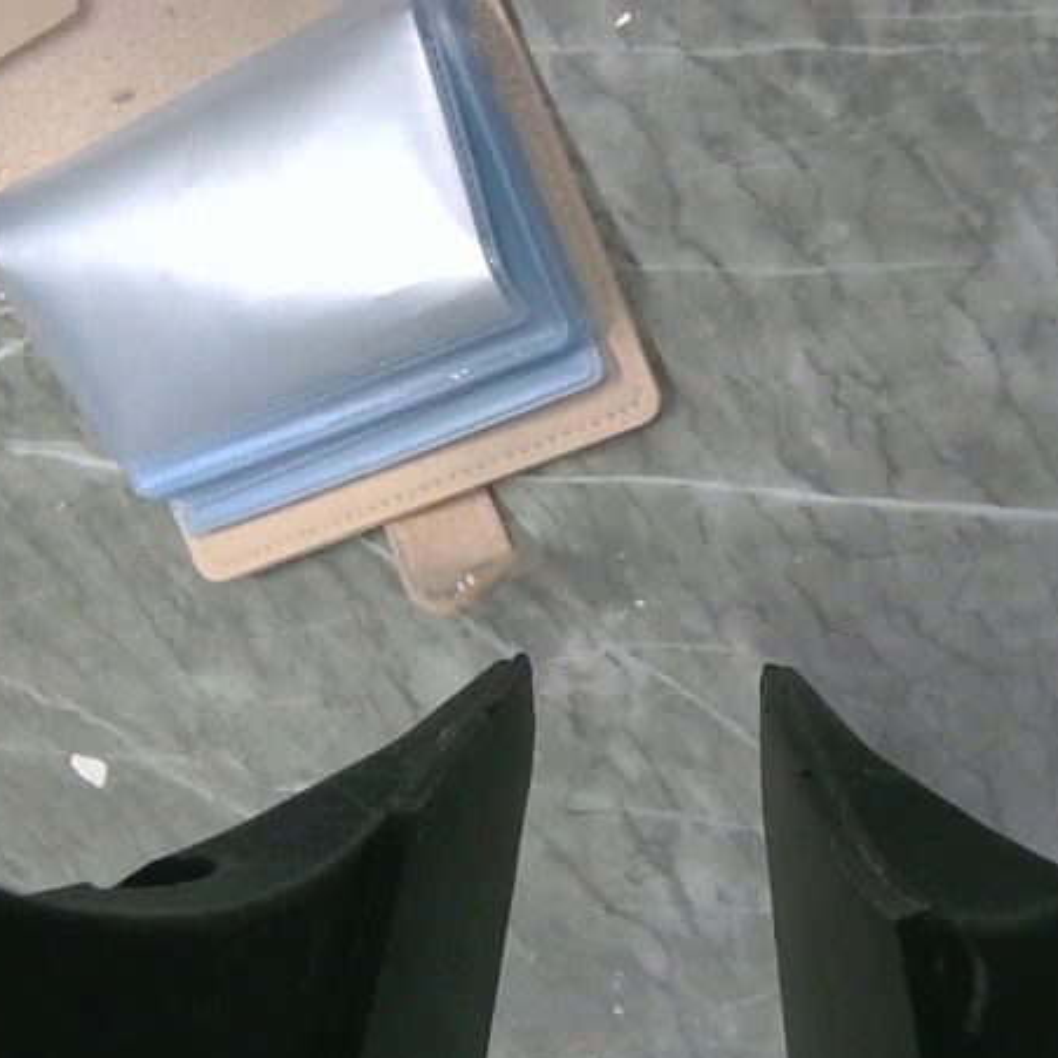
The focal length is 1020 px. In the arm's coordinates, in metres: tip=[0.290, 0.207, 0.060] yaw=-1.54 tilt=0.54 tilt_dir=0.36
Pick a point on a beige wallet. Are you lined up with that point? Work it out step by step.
Beige wallet: pixel (43, 92)
Spot straight below the gripper: (702, 562)
Offset right in the picture ≈ -0.122 m
Offset up in the picture ≈ 0.086 m
Picture right, in the arm's axes = (cos(yaw), sin(yaw)) = (cos(-1.54), sin(-1.54)) = (0.031, -1.000)
Picture up, in the arm's axes = (-sin(yaw), cos(yaw)) = (1.000, 0.031)
Move = offset right * picture right + offset up * picture up = -0.122 * (0.031, -1.000) + 0.086 * (1.000, 0.031) = (0.082, 0.125) m
Goal = tip + move = (0.290, 0.207) + (0.082, 0.125) = (0.372, 0.332) m
Length of the move = sqrt(0.082^2 + 0.125^2) = 0.149 m
Lined up (within 0.02 m)? 0.149 >= 0.02, so no
